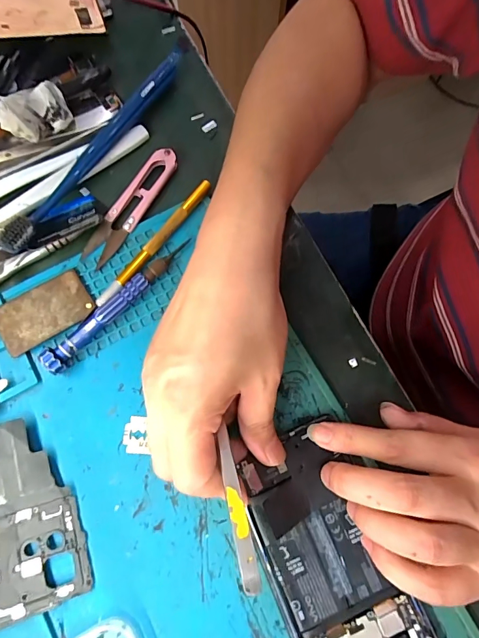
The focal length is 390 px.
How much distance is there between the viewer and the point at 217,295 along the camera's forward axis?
187 millimetres

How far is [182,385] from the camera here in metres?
0.18

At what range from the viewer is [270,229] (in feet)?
0.66

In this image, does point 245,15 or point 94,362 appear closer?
point 94,362

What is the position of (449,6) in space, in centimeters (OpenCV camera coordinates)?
(12.4, -18.4, 22.9)

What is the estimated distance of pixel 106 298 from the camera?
26.2cm

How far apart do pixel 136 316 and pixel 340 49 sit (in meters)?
0.22

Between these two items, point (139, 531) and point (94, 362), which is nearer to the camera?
point (139, 531)

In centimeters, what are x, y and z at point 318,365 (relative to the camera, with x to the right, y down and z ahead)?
(5.2, 3.1, 26.0)

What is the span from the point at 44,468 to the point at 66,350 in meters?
0.07

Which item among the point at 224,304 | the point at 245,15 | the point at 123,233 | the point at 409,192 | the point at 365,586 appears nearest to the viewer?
the point at 224,304

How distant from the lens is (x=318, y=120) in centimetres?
25.2

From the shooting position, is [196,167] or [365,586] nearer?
[365,586]

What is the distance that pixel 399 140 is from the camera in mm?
919

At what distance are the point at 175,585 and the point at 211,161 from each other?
0.28 m

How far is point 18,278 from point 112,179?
99mm

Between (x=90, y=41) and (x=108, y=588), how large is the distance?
388 mm

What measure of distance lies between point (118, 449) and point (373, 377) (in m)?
0.17

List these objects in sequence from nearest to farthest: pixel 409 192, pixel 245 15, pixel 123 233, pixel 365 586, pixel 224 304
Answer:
pixel 224 304
pixel 365 586
pixel 123 233
pixel 245 15
pixel 409 192

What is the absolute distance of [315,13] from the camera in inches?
10.36

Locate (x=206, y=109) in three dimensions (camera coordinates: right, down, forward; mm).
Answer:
(-26, -164, 305)

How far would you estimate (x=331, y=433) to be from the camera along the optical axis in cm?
23.1

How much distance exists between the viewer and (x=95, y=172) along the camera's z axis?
0.941 feet
